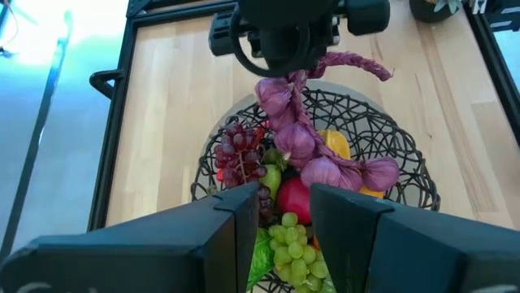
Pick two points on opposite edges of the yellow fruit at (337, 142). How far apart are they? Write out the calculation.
Actual size ≈ 5.3 cm
Endpoints: (325, 130), (349, 154)
Size in pixels = √((349 − 325)² + (154 − 130)²) = 34 px
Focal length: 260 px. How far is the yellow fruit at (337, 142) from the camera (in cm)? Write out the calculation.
Depth = focal length × actual size / size in pixels = 260 × 5.3 / 34 = 40.5 cm
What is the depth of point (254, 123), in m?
0.414
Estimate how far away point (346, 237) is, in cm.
7.9
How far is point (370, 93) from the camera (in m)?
0.489
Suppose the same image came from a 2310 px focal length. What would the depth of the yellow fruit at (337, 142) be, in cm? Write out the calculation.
Depth = focal length × actual size / size in pixels = 2310 × 5.3 / 34 = 360.1 cm
